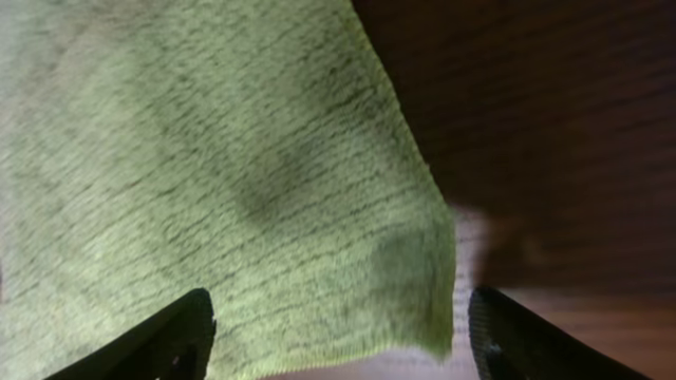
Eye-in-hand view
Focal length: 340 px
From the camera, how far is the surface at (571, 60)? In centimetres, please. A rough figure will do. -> 8 centimeters
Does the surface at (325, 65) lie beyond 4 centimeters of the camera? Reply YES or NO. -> YES
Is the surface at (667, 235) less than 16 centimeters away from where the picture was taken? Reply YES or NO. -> YES
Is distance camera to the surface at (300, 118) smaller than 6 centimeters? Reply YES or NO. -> NO
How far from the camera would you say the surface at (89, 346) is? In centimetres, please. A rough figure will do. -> 16 centimeters
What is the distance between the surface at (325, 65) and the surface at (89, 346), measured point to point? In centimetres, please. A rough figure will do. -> 17 centimeters
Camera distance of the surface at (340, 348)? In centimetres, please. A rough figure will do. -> 12 centimeters
